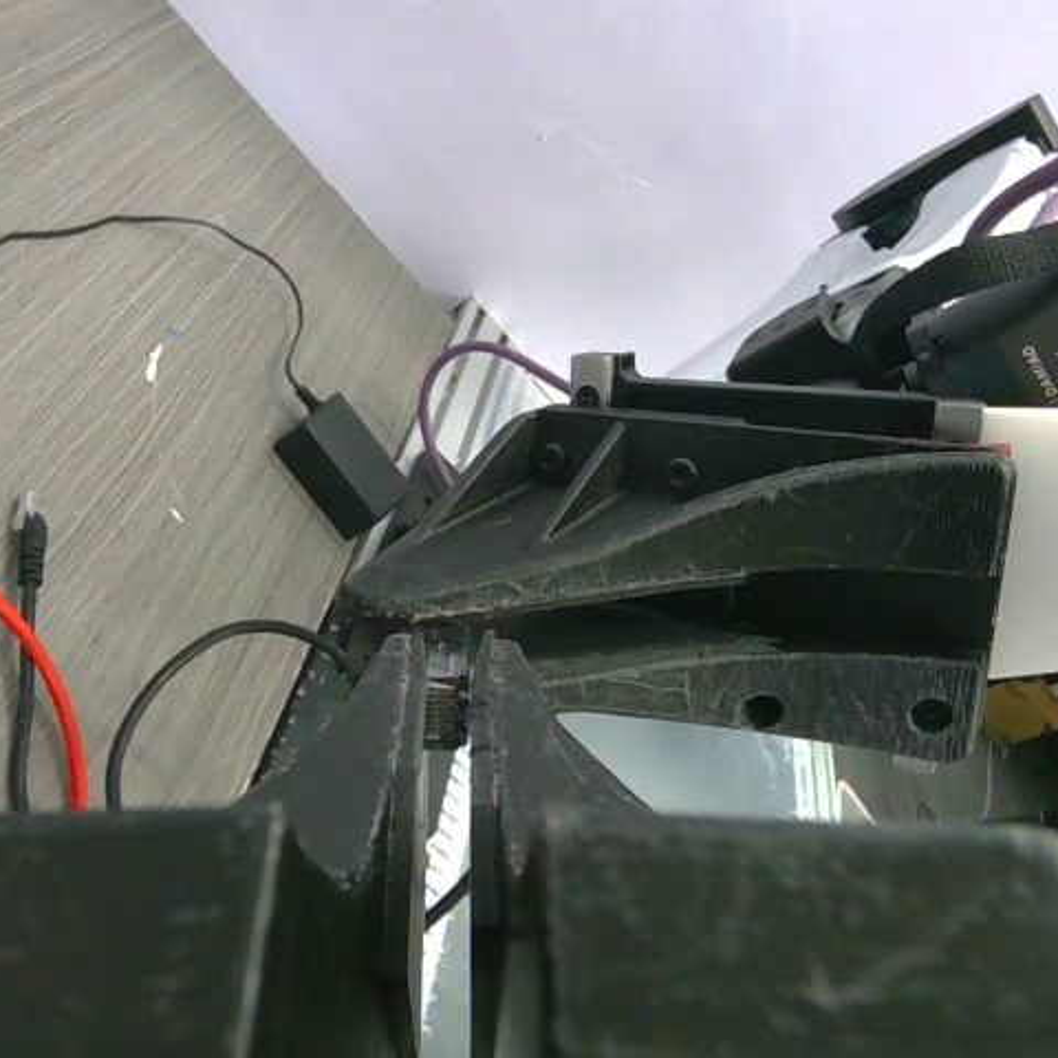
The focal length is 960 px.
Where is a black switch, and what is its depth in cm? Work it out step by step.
Pixel: (331, 452)
Endpoints: (304, 419), (382, 515)
Apparent span = √((382 - 304)² + (515 - 419)²) = 124 px
Actual span ≈ 6.9 cm
Depth = focal length · actual span / apparent span = 960 · 6.9 / 124 = 53.4 cm
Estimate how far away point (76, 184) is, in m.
0.52
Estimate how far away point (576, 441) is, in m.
0.20
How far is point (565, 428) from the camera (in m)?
0.21
